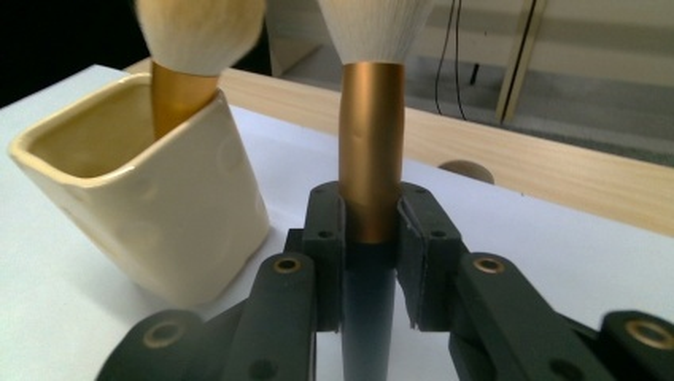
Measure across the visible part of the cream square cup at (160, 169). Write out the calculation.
Actual size ~ 12.4 cm
Edges: (88, 97), (247, 256)
Size in the image = sqrt((247 - 88)**2 + (256 - 97)**2) = 225 px
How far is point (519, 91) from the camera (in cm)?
129.7
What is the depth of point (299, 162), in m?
0.297
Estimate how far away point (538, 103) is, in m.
1.457
